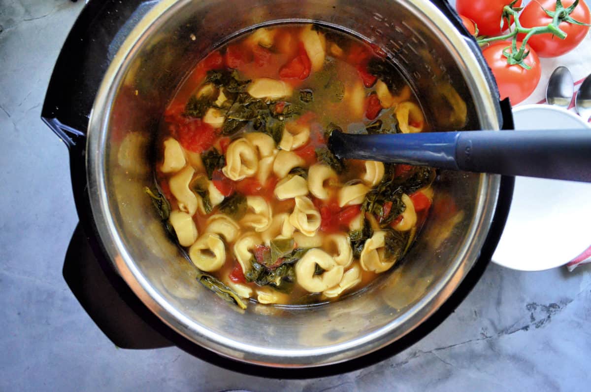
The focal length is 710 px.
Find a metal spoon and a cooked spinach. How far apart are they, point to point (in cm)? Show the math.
Metal spoon: pixel (560, 88), depth ~ 68.1 cm
Cooked spinach: pixel (162, 211), depth ~ 62.1 cm
Difference across the image ~ 38.7 cm
Depth difference = 68.1 - 62.1 = 6.0 cm
Straight-line distance = sqrt(difference across the image**2 + depth difference**2) = sqrt(38.7**2 + 6.0**2) = 39.2 cm
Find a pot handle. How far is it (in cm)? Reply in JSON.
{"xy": [106, 299], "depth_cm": 63.1}
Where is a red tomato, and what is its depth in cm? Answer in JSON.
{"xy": [513, 73], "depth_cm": 64.2}
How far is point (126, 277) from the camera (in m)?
0.551
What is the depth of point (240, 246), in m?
0.624
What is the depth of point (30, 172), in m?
0.735
